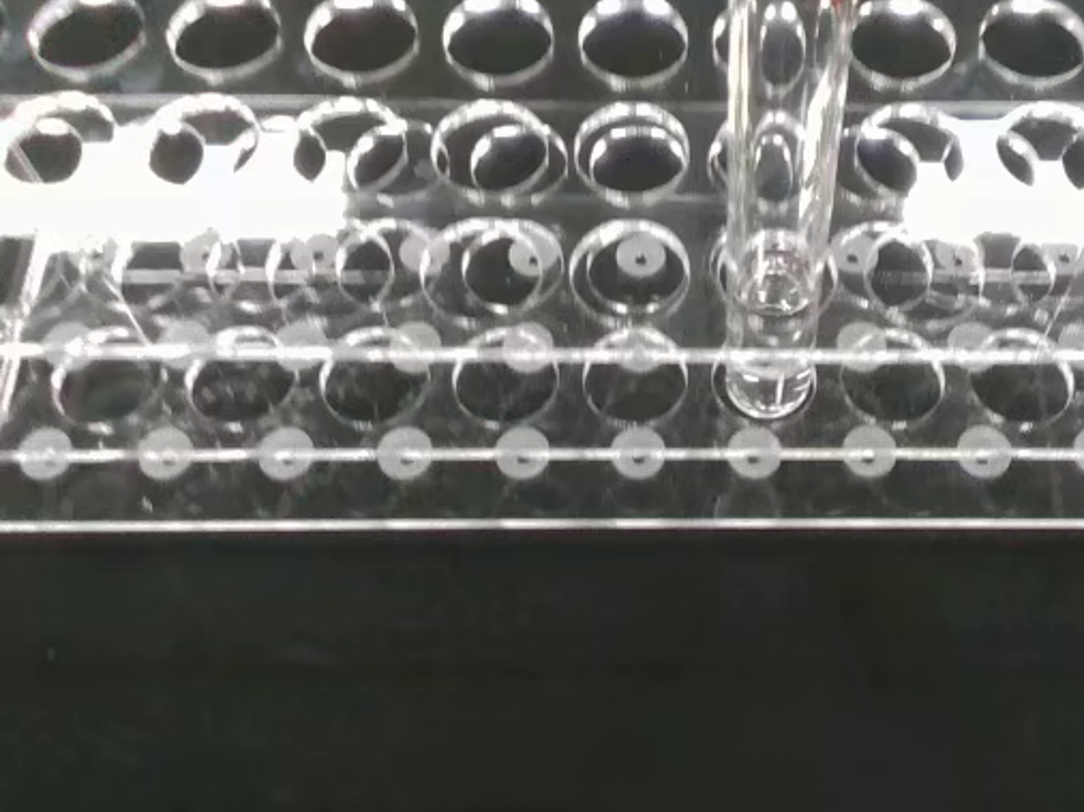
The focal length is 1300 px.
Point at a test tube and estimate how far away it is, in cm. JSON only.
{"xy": [787, 22], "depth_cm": 17.0}
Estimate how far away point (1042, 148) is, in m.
0.241
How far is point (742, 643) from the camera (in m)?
0.254
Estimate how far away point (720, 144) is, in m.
0.231
